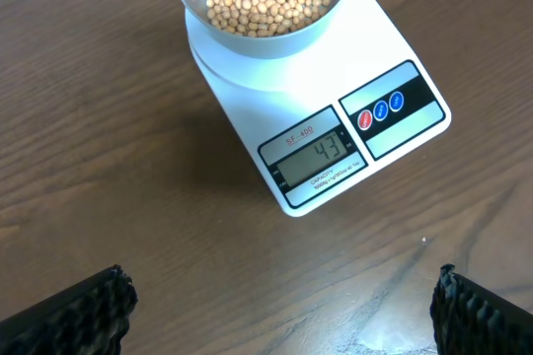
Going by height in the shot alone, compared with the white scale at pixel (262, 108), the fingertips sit lower.
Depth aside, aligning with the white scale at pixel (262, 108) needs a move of 1.7 centimeters left and 1.1 centimeters up.
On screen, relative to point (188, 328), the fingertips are higher.
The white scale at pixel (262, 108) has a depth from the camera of 24.6 centimeters.
